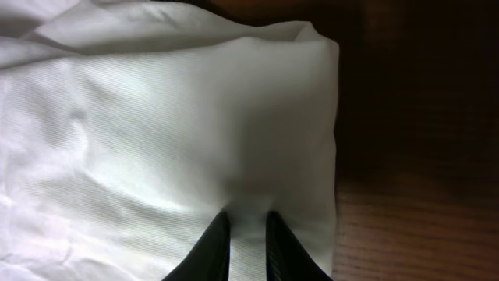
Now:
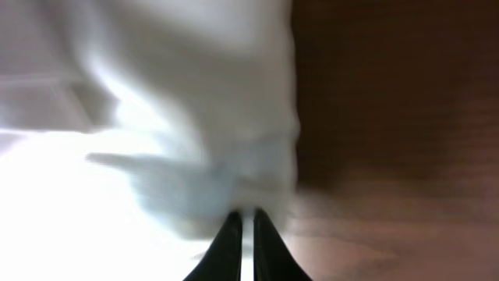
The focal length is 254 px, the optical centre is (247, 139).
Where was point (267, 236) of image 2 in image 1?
on the gripper
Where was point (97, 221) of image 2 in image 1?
out of view
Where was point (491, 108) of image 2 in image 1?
out of view
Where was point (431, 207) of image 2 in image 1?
out of view
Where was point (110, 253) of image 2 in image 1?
out of view
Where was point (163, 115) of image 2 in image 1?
hidden
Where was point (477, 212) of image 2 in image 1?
out of view
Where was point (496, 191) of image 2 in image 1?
out of view
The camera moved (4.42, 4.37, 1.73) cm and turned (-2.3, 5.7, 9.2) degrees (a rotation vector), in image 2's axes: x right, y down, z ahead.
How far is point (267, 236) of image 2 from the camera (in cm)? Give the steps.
Match in image 1: it moves with the camera, so can't triangulate
Depth by eye ≈ 7.4 cm
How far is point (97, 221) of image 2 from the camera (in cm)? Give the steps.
Match in image 1: out of view, so can't triangulate
Depth by eye ≈ 11.8 cm
